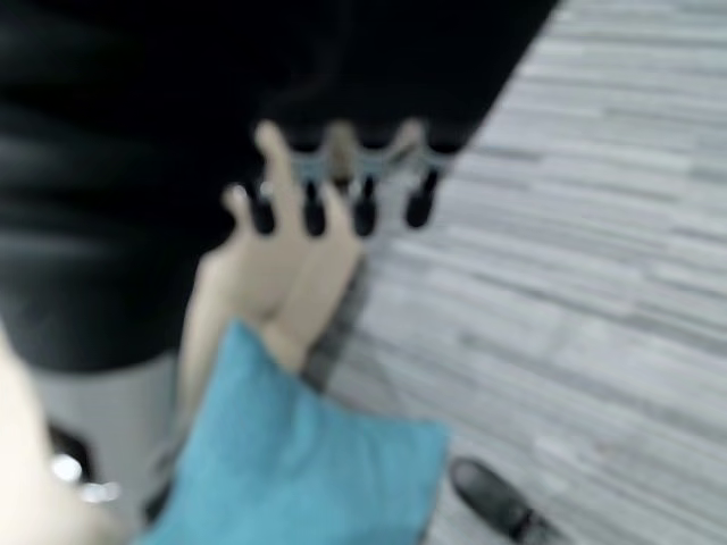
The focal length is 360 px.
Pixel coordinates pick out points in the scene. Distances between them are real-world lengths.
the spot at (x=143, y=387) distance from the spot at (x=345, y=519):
35 cm.
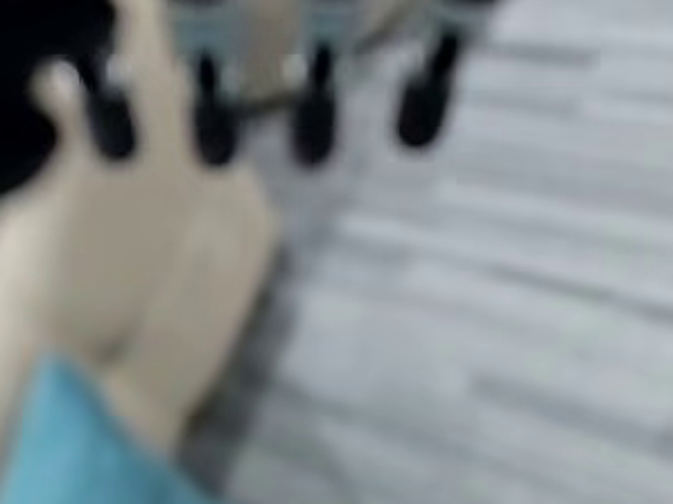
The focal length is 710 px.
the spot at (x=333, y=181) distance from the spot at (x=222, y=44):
64 cm.
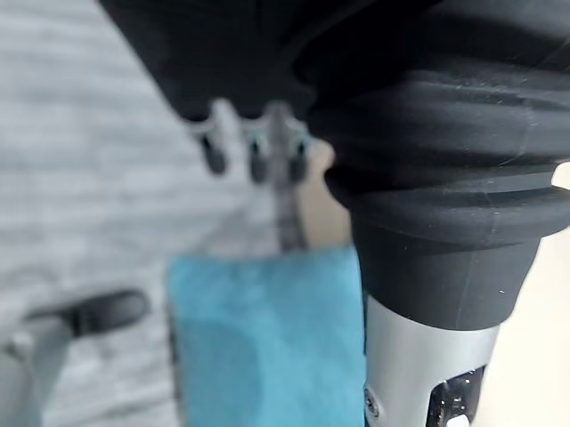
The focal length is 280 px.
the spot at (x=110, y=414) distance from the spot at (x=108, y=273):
25 cm.
